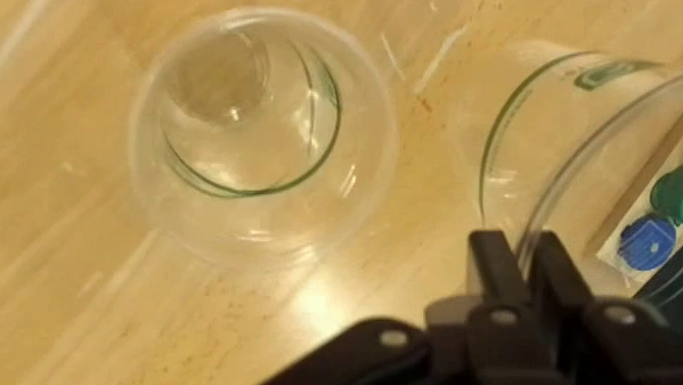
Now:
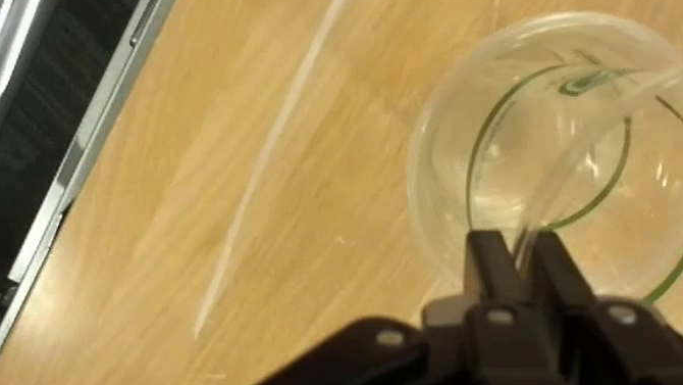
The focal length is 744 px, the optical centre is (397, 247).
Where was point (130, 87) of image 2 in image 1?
out of view
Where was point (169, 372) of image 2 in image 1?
out of view
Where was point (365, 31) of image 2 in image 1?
out of view
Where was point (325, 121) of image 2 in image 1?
[64, 46]
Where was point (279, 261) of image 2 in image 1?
out of view
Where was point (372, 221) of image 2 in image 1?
[103, 152]
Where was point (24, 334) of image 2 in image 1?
out of view
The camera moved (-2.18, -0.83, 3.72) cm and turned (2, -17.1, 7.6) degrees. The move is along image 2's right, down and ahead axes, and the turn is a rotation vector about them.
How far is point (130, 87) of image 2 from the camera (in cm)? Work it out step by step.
Match in image 1: out of view, so can't triangulate
Depth ≈ 30.2 cm
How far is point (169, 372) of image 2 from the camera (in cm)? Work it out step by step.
Match in image 1: out of view, so can't triangulate
Depth ≈ 35.4 cm
